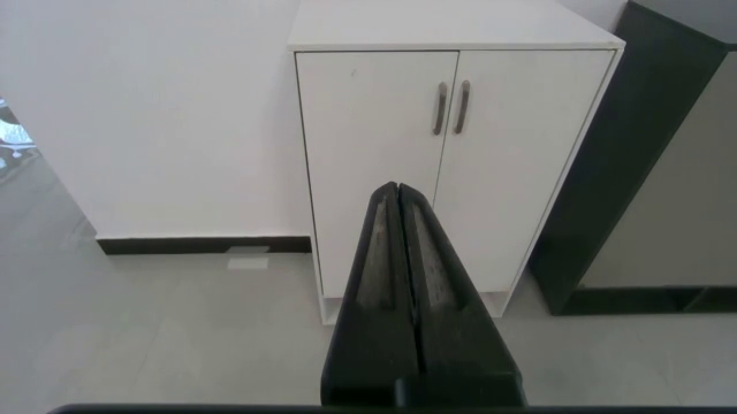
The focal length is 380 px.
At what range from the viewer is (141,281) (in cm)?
128.7

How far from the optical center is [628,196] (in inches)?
34.58

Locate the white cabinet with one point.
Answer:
(454,150)

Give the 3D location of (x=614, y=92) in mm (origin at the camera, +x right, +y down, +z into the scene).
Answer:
(613, -295, 914)

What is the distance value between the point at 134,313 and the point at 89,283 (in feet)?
0.776

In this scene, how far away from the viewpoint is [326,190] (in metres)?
0.793

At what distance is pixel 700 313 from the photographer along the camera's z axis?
48.64 inches

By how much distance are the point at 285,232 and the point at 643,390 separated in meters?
1.200

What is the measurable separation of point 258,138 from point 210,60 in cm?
24.0

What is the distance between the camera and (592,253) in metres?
1.013

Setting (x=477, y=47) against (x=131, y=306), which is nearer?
(x=477, y=47)

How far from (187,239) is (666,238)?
150.0 cm

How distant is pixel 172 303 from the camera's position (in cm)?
122.5

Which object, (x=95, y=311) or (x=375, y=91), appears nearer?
(x=375, y=91)

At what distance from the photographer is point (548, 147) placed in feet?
2.552

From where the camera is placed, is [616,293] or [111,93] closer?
[111,93]

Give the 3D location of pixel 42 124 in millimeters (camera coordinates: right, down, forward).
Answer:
(-888, -239, 1013)

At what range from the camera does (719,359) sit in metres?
1.118
